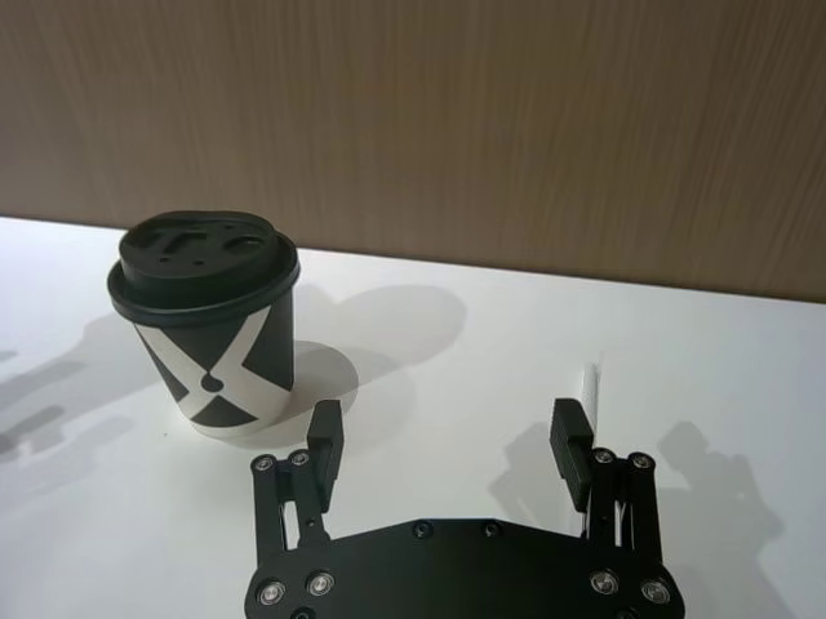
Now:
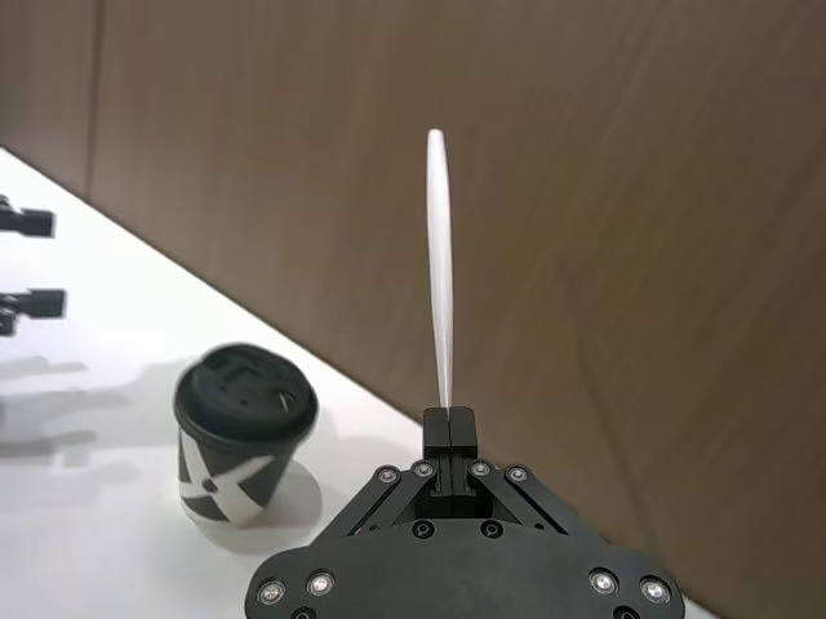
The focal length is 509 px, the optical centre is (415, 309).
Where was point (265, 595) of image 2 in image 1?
on the gripper
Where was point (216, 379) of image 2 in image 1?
[152, 255]
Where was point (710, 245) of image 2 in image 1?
out of view
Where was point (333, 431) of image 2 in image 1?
[329, 299]
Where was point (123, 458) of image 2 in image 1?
[104, 416]
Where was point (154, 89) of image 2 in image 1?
out of view
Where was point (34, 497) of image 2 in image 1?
[14, 494]
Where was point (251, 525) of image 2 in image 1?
[284, 415]
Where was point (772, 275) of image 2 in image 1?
out of view
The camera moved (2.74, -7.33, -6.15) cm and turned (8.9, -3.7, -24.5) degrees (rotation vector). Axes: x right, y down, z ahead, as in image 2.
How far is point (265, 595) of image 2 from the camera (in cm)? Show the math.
Same point in image 1: it moves with the camera, so can't triangulate
Depth ≈ 9.4 cm
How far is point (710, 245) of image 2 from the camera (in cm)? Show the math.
Same point in image 1: out of view, so can't triangulate
Depth ≈ 34.9 cm
